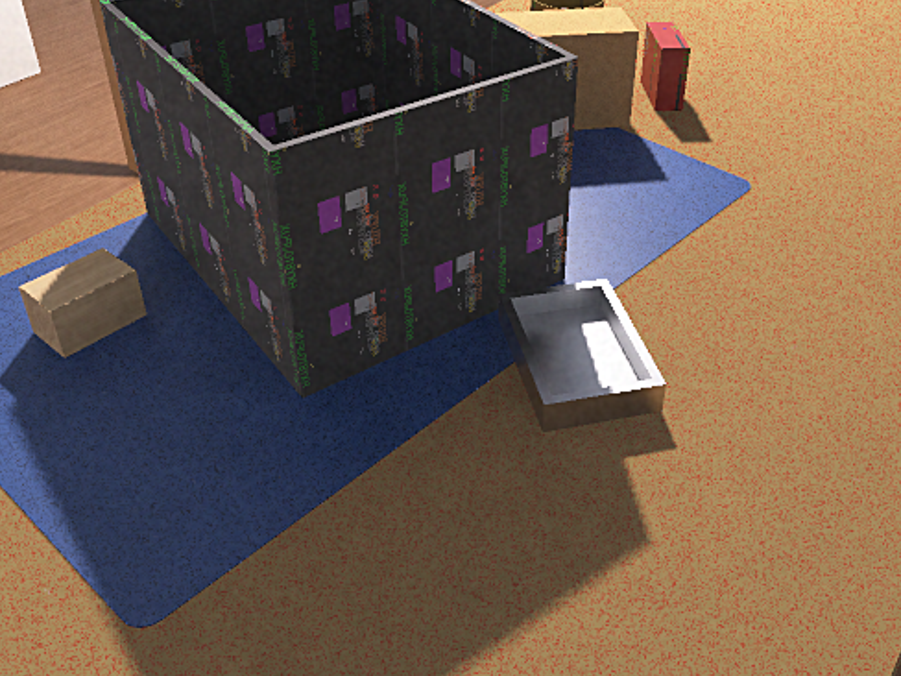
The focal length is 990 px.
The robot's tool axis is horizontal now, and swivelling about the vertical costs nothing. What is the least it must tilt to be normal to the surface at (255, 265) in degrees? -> 0 degrees.
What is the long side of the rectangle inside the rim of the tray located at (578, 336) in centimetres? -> 11.4 cm.
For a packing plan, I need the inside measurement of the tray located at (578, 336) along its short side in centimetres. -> 7.6 cm.
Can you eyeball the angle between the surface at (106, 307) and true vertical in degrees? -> 0 degrees.
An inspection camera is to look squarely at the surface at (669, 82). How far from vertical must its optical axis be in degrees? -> 90 degrees.
